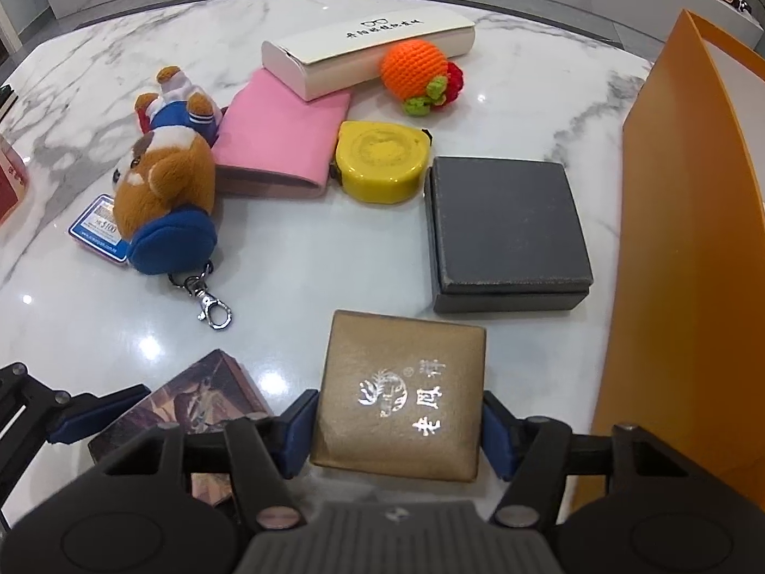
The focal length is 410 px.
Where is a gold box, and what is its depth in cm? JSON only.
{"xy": [404, 384], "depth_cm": 12.3}
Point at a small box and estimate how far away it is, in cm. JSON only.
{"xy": [507, 239], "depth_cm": 17.5}
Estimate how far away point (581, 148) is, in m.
0.246
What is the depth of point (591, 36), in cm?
100.5
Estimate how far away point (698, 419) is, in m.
0.097
